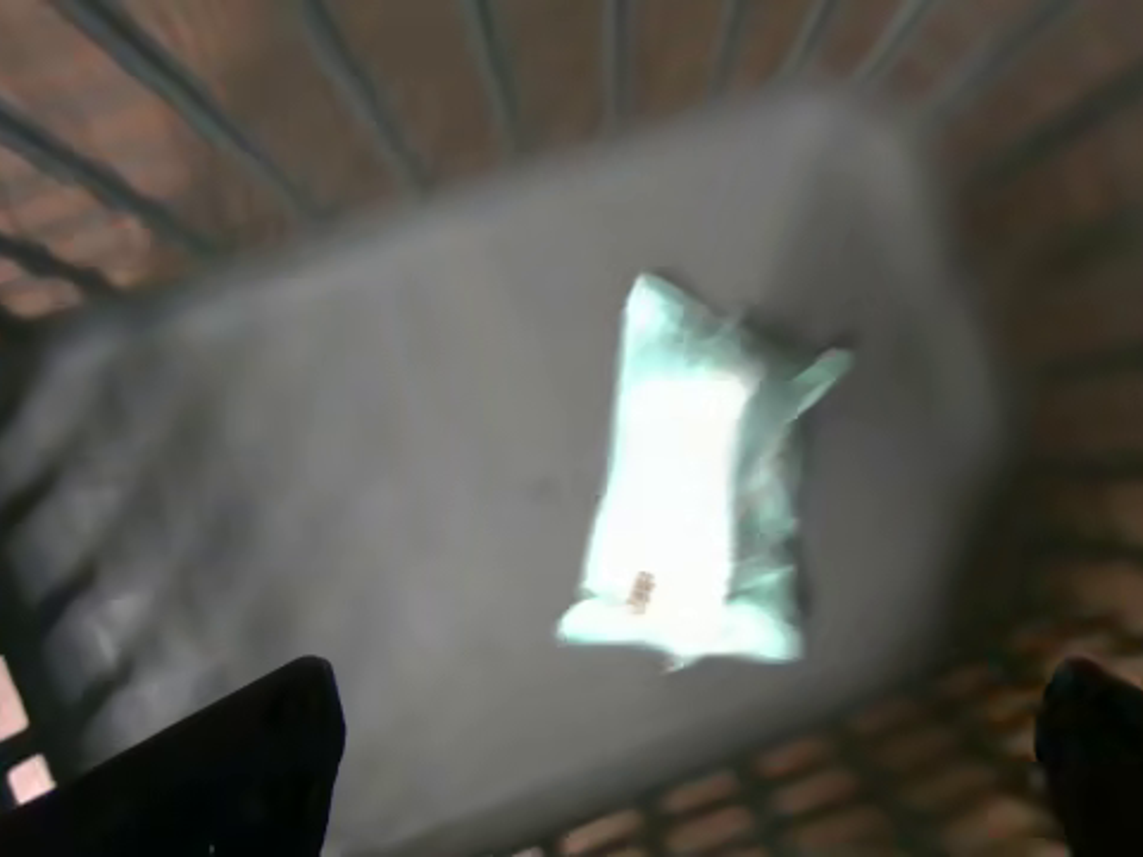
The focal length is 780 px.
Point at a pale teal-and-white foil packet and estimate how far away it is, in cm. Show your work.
Position in the image: (696, 477)
Opposite edges: (673, 670), (746, 315)
Size in the image = √((746 - 673)² + (670 - 315)²) = 362 px
True size ≈ 13.9 cm
Distance from the camera = focal length · true size / size in the image = 780 · 13.9 / 362 = 30.0 cm
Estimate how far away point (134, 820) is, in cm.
6.4
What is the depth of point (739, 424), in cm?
29.6
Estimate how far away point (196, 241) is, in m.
0.245
